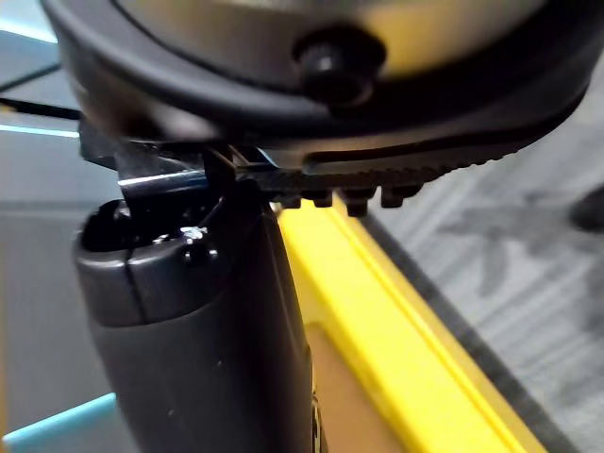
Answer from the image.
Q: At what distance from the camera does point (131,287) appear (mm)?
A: around 49 mm
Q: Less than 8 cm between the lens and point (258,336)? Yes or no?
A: yes
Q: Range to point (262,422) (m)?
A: around 0.065 m
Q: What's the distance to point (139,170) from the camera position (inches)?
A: around 2.5 in
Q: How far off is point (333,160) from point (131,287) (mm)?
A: around 49 mm
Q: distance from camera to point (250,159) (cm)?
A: around 6.9 cm
